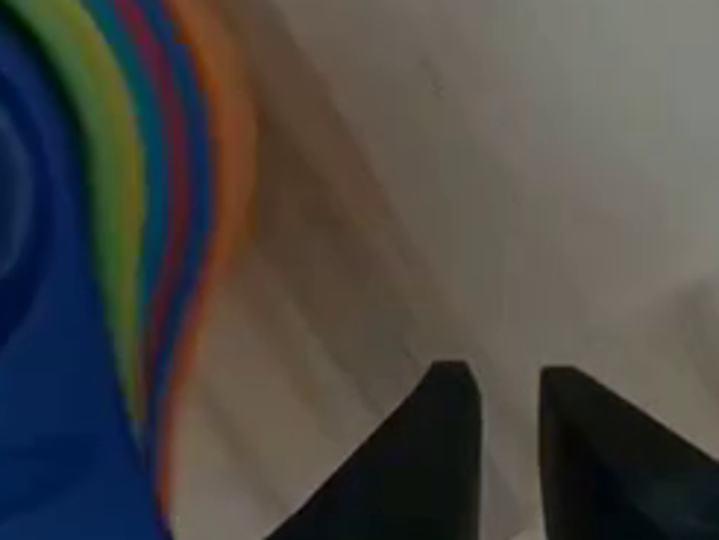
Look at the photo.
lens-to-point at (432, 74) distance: 17.0 cm.
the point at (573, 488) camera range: 9.0 cm.
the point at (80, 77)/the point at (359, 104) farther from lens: The point at (359, 104).
